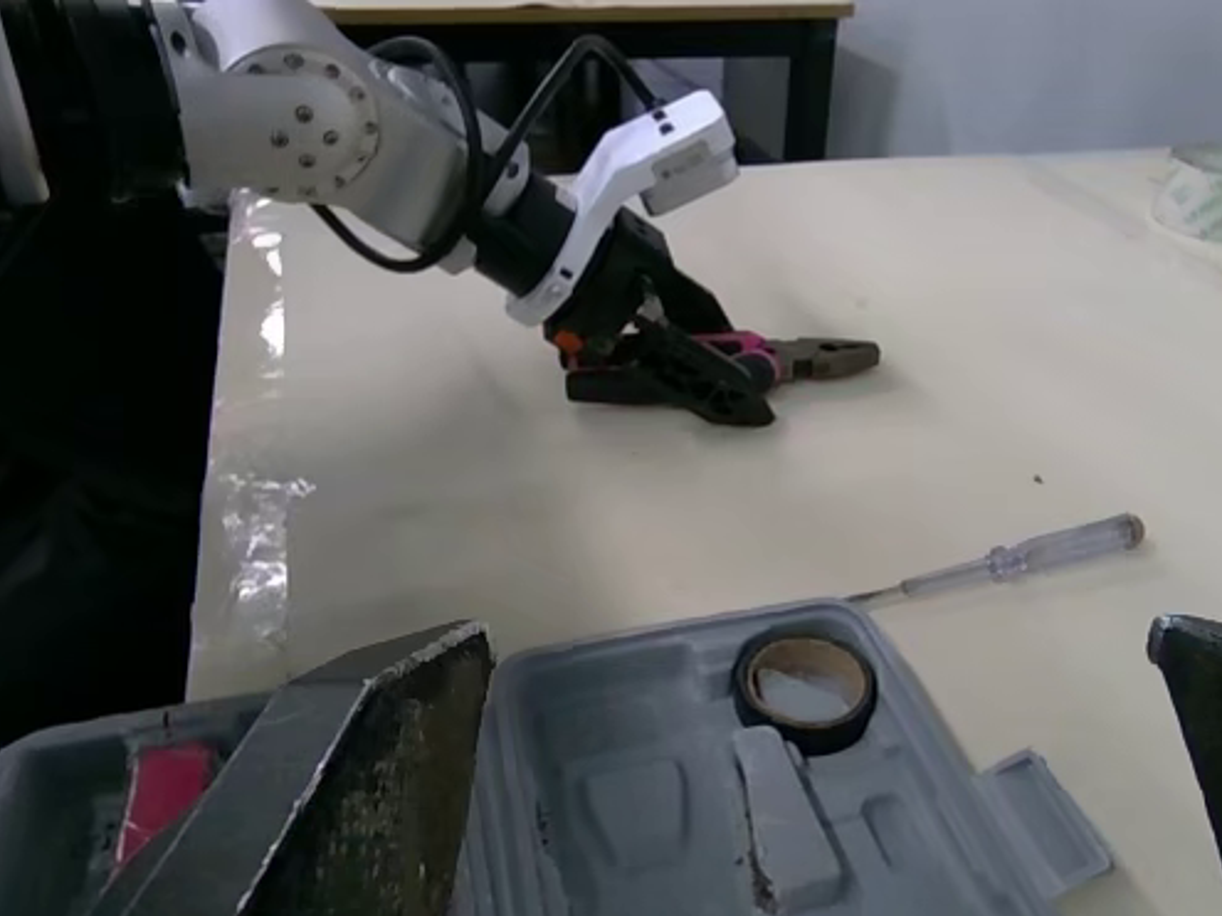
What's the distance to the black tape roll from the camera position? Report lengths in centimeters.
29.8
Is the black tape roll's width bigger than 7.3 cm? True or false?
False.
